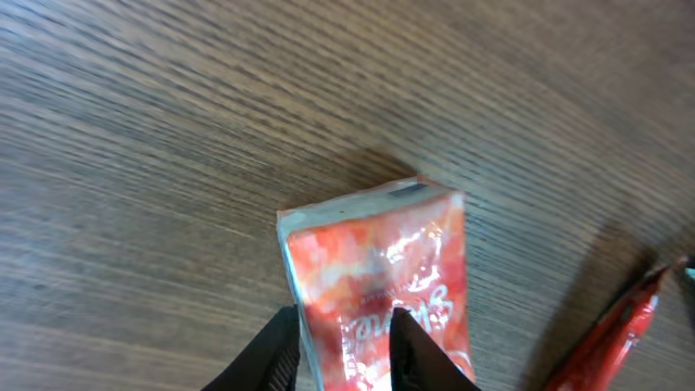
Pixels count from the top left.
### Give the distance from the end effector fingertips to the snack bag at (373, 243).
24 mm.

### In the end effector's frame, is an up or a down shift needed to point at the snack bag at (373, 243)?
Up.

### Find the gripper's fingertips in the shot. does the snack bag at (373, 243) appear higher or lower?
Higher.

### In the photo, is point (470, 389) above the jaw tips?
No.

